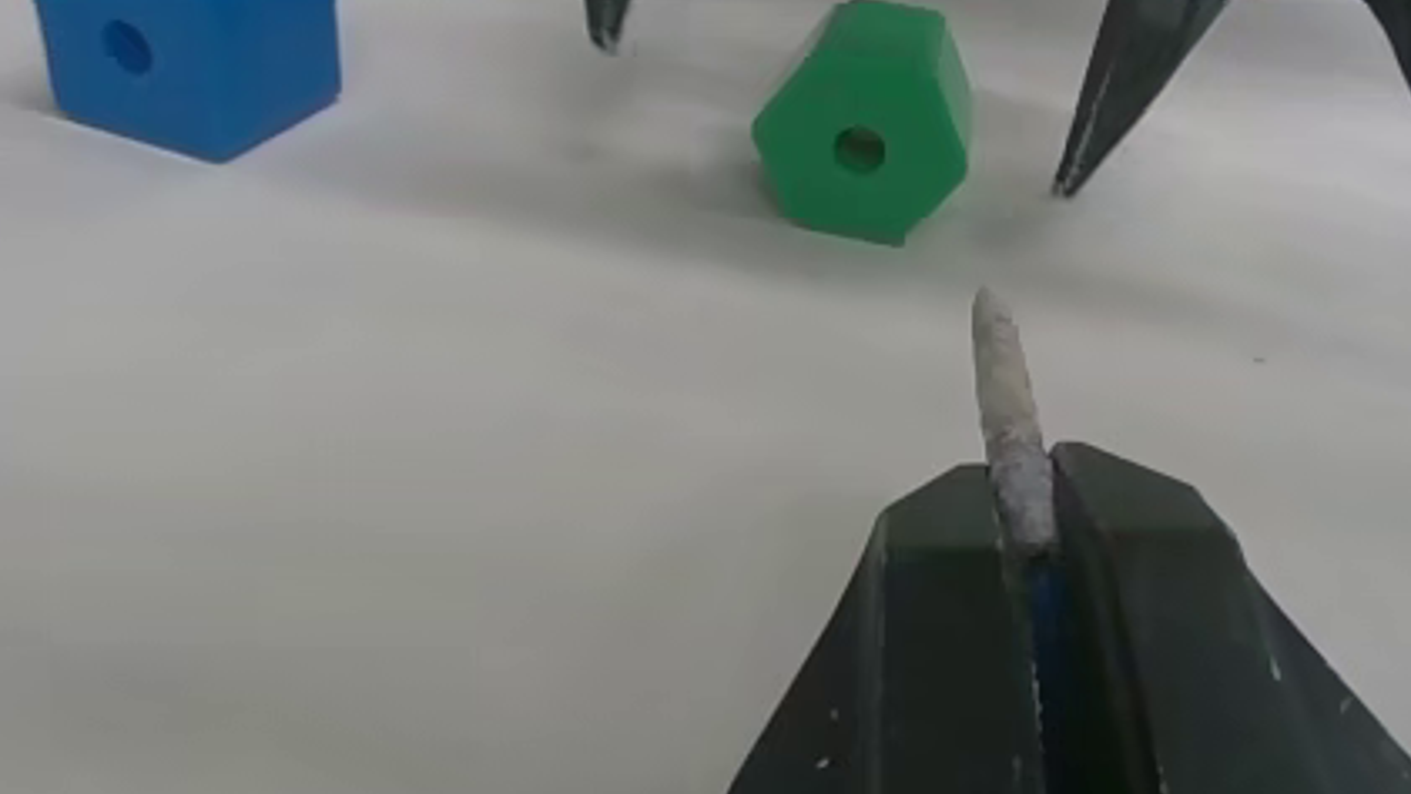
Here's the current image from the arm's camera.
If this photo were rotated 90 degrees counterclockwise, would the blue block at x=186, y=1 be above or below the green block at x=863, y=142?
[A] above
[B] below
[B] below
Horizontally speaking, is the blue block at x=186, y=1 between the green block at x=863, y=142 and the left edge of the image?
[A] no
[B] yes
[B] yes
